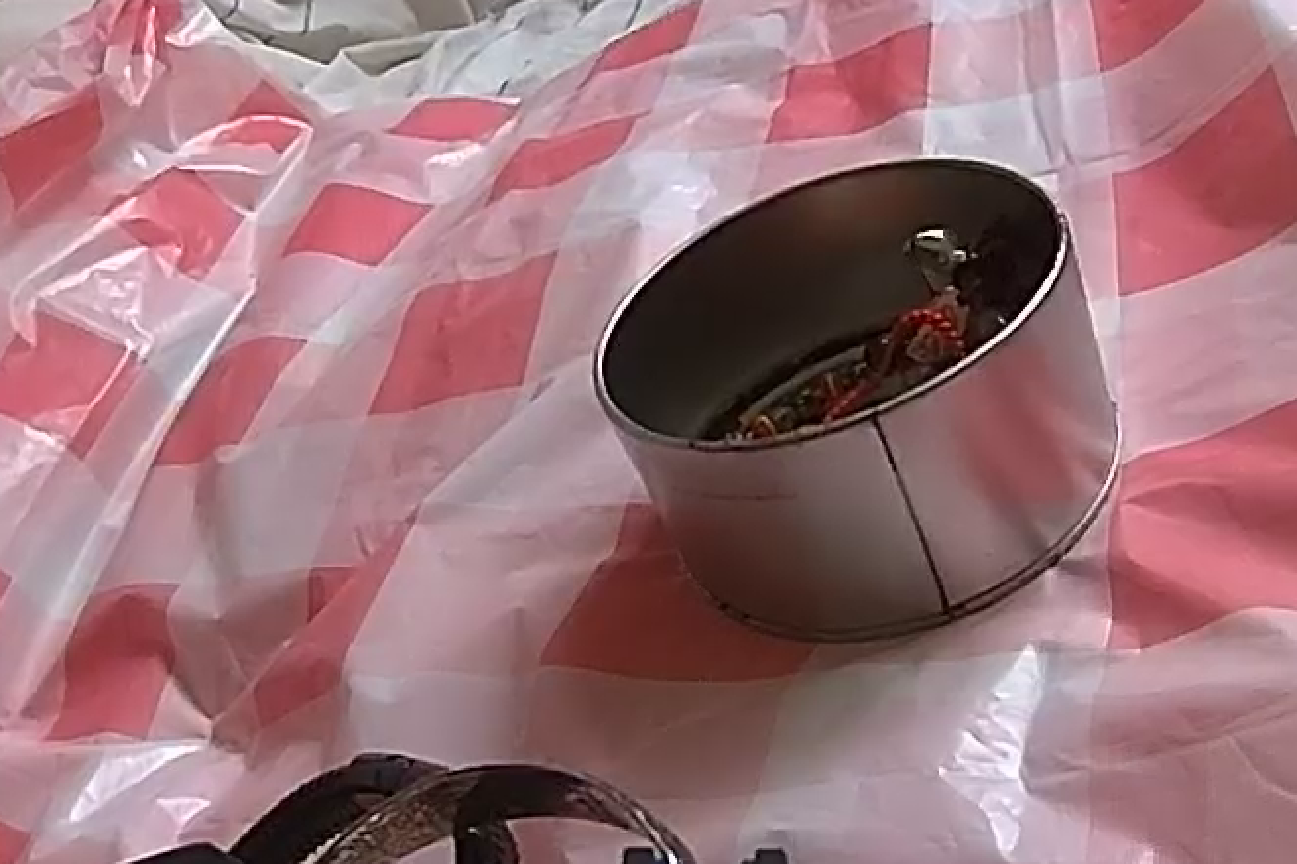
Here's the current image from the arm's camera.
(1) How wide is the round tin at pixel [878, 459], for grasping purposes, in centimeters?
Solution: 8.8
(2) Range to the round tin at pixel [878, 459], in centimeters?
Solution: 19.9
